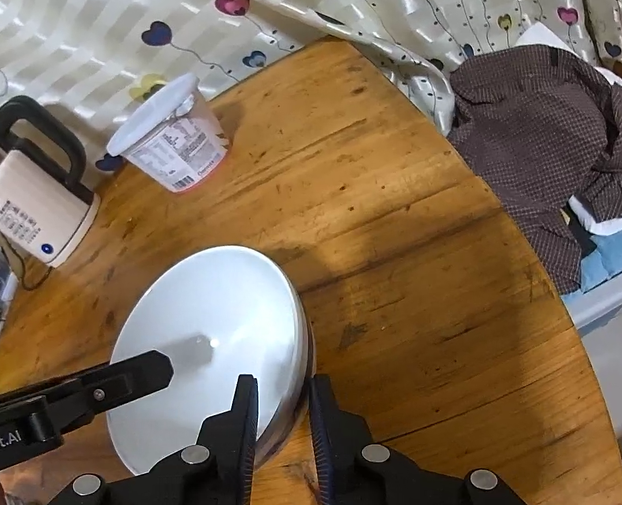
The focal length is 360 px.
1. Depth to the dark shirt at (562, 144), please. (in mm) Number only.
392
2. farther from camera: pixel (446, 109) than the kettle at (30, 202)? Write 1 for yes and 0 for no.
1
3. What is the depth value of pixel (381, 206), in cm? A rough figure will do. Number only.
22
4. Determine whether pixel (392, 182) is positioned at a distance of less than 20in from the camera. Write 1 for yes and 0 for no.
1
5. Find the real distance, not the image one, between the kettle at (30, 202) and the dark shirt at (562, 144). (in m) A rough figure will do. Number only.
0.75
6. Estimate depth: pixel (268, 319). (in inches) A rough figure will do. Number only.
6
